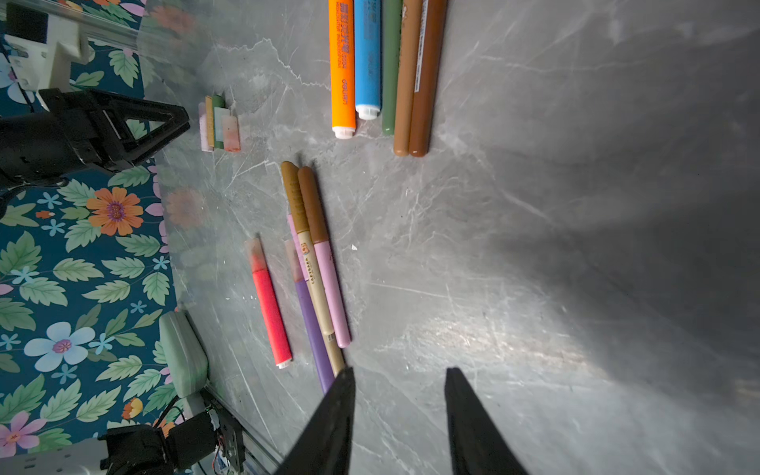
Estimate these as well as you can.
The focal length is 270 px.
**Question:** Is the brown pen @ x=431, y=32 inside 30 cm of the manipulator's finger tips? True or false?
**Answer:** True

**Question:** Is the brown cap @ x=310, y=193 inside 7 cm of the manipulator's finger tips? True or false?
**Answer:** False

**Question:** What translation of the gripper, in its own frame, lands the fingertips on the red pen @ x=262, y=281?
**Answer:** Left: 14.3 cm, then down: 9.0 cm, then forward: 17.4 cm

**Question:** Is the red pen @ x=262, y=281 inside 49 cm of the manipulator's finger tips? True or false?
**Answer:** True

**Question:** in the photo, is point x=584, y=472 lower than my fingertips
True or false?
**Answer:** True

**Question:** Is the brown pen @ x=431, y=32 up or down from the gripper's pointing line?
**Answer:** Up

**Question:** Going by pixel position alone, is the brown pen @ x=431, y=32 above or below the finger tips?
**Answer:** Above

